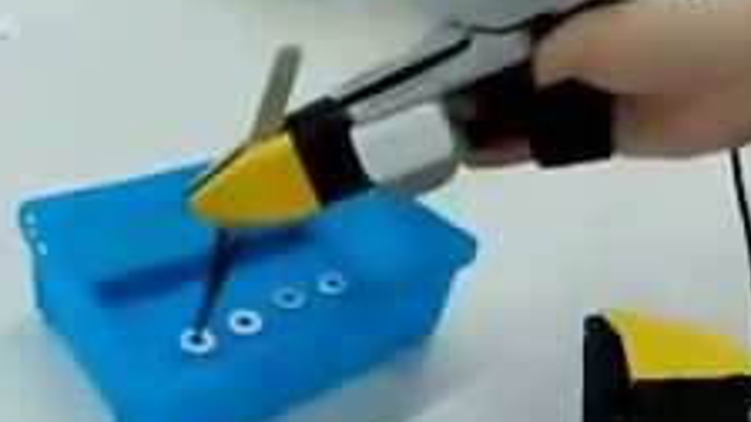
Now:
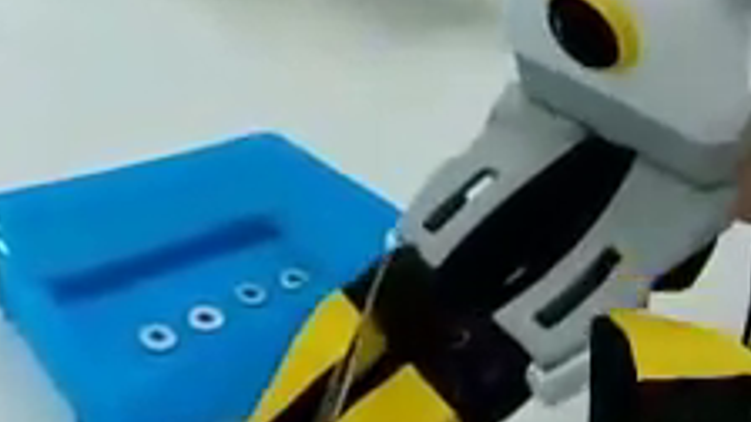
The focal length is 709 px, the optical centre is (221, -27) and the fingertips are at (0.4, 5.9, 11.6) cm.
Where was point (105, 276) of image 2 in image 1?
[146, 280]
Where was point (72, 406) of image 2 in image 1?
[112, 410]
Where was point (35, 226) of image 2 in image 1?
[76, 229]
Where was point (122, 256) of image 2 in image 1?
[162, 260]
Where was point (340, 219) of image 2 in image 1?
[378, 225]
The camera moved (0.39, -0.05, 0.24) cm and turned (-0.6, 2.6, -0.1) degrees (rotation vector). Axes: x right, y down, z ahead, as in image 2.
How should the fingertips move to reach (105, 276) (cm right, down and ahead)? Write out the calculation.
In image 1: (146, 280)
Lens distortion: too large to triangulate
Depth by eye ≈ 30.6 cm
Right of the camera ≈ -5.4 cm
Down from the camera ≈ 14.1 cm
From the fingertips = (right, down, depth) - fingertips = (-5.4, 14.1, 30.6) - (0.4, 5.9, 11.6) = (-5.8, 8.2, 19.0) cm
Would closing now pinch that exact spot? no
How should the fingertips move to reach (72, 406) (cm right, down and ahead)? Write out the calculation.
In image 1: (112, 410)
Lens distortion: too large to triangulate
Depth by eye ≈ 22.1 cm
Right of the camera ≈ -5.5 cm
Down from the camera ≈ 15.9 cm
From the fingertips = (right, down, depth) - fingertips = (-5.5, 15.9, 22.1) - (0.4, 5.9, 11.6) = (-5.9, 10.0, 10.5) cm
Would closing now pinch that exact spot? no
